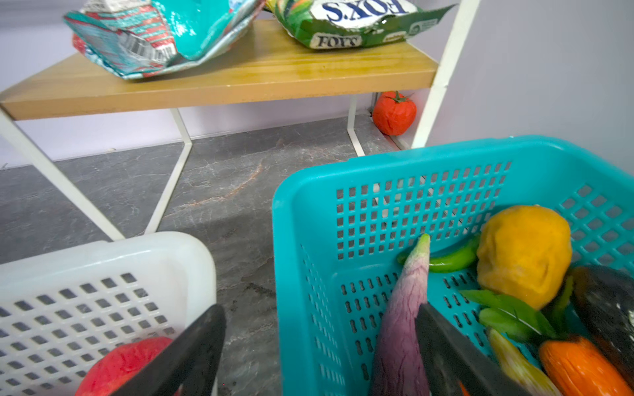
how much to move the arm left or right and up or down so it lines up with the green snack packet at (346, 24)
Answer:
Right 0.9 inches; up 4.6 inches
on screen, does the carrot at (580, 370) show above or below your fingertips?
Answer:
Below
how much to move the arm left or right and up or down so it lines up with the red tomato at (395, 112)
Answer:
Right 5.3 inches; up 1.1 inches
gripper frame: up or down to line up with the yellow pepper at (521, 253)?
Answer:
Down
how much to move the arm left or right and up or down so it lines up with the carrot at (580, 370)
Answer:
Right 6.8 inches; down 3.0 inches
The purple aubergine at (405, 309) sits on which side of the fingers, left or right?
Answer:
Right
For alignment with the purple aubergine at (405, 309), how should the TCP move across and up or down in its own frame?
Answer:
Right 2.6 inches; down 2.6 inches
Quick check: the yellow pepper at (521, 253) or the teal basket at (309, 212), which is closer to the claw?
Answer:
The teal basket
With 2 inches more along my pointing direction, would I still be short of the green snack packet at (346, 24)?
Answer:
Yep
